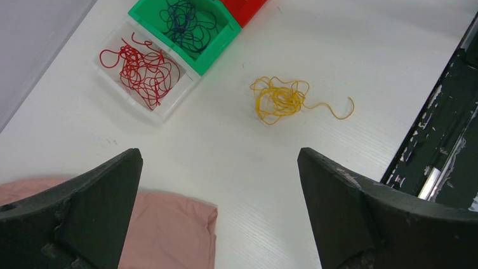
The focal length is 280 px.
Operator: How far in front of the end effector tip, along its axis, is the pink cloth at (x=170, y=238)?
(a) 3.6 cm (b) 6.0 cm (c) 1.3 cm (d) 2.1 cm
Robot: (b)
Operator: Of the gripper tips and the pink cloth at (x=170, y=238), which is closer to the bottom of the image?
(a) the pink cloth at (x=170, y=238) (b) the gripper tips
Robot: (a)
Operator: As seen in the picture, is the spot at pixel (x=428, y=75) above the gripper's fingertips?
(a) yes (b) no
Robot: (a)
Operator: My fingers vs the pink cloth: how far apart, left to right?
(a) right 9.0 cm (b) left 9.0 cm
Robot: (b)
